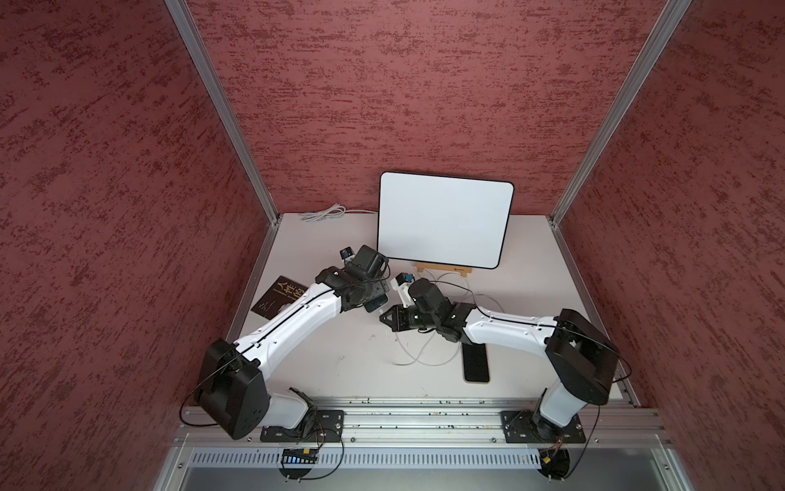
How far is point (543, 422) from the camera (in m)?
0.657
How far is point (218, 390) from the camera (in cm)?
44.0
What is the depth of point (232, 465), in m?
0.964
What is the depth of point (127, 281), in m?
0.603
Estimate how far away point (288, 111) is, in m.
0.924
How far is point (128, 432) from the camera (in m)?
0.606
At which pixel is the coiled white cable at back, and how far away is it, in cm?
(308, 216), 119.3 cm
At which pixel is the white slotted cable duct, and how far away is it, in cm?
(202, 458), 71.0 cm
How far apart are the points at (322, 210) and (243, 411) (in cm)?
89.0
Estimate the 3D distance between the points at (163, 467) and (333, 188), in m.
0.928
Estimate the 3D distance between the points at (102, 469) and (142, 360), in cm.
19.0
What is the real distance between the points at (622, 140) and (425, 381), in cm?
93.7
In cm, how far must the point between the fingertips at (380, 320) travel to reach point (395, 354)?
13.3
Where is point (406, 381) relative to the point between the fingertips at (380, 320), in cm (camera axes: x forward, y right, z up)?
0.7, 7.2, -17.2
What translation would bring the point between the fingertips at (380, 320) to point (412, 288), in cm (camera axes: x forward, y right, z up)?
-13.5, 8.3, 10.8
